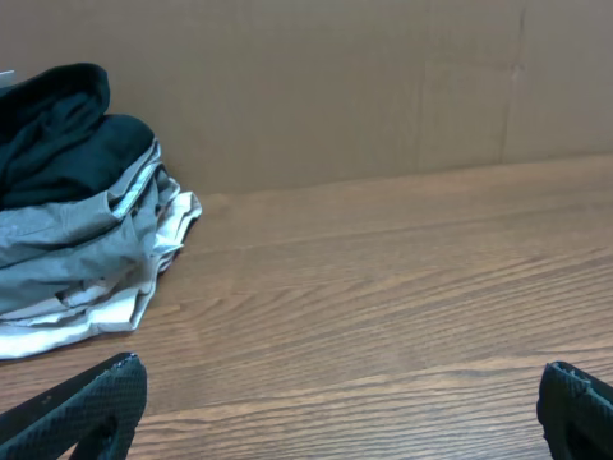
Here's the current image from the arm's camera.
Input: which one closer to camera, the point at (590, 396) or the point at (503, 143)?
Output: The point at (590, 396)
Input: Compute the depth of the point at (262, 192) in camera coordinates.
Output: Approximately 24.3 in
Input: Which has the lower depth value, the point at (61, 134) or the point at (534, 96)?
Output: The point at (61, 134)
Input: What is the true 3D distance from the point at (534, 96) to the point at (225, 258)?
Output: Approximately 19.9 in
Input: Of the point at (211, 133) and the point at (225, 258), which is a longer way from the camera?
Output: The point at (211, 133)
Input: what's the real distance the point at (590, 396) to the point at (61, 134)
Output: Approximately 18.5 in
